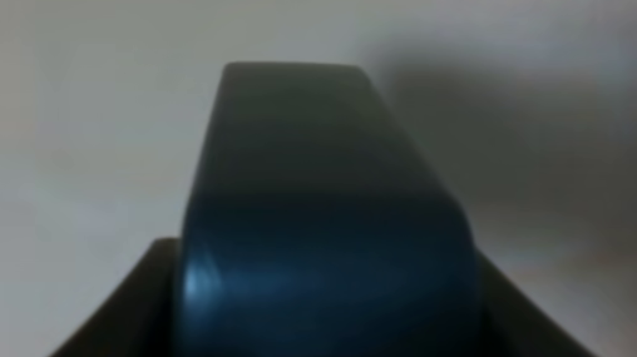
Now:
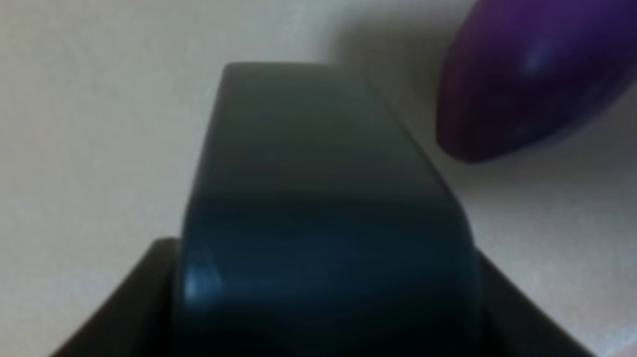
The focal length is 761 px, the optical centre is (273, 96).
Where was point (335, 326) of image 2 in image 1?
moved
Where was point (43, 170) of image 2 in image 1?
out of view
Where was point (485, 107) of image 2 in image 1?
out of view
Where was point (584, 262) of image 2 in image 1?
out of view
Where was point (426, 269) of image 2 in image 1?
on the gripper
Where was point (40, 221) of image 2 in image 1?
out of view
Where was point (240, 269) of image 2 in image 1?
moved
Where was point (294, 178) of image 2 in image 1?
on the gripper
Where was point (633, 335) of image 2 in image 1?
out of view
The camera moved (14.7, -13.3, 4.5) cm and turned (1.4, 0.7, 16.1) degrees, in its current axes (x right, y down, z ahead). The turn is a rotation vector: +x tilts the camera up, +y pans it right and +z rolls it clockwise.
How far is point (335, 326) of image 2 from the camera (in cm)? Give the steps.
Match in image 1: it moved, so can't triangulate
Depth ≈ 9.1 cm
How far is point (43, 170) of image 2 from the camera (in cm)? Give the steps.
Match in image 1: out of view, so can't triangulate
Depth ≈ 22.3 cm
